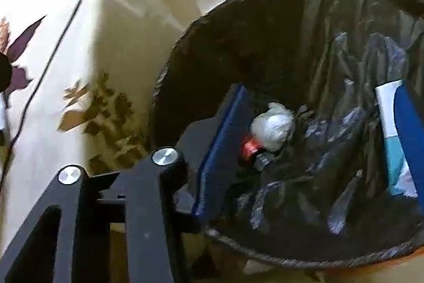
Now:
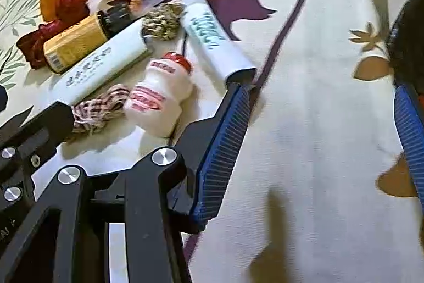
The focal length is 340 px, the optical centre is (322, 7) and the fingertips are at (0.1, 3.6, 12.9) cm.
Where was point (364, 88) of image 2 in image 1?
[61, 138]
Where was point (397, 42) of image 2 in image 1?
[171, 82]
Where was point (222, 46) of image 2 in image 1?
out of view
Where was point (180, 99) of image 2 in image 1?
out of view
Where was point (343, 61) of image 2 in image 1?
[55, 117]
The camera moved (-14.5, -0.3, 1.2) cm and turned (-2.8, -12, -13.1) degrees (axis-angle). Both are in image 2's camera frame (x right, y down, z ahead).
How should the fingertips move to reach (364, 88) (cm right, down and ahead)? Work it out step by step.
Same point in image 1: (61, 138)
Lens distortion: too large to triangulate
Depth ≈ 15.5 cm
Right of the camera = (x - centre x) * depth / focal length = (364 - 322) * 15.5 / 340 = 1.9 cm
Down from the camera = (y - centre y) * depth / focal length = (88 - 7) * 15.5 / 340 = 3.7 cm
Offset = (right, down, depth) - fingertips = (1.9, 3.7, 15.5) - (0.1, 3.6, 12.9) = (1.8, 0.1, 2.6) cm
If I closed now, would that point be between the fingertips? no
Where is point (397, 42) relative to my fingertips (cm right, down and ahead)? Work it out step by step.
Same point in image 1: (171, 82)
Lens distortion: too large to triangulate
Depth ≈ 27.5 cm
Right of the camera ≈ 6.2 cm
Down from the camera ≈ 2.9 cm
Offset = (right, down, depth) - fingertips = (6.2, 2.9, 27.5) - (0.1, 3.6, 12.9) = (6.1, -0.7, 14.6) cm
If I closed now, would that point be between the fingertips? no
